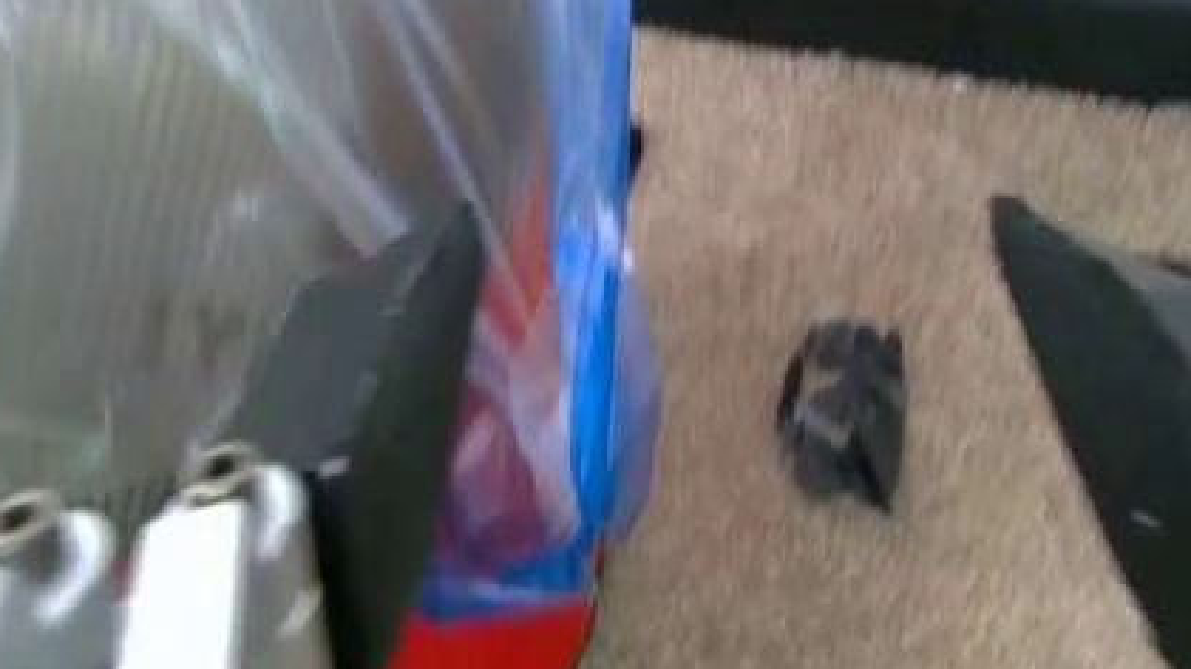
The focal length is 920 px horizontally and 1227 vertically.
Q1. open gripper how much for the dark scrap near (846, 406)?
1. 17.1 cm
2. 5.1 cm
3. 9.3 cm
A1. 2. 5.1 cm

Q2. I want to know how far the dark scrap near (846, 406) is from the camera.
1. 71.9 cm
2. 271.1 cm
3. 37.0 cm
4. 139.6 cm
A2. 3. 37.0 cm

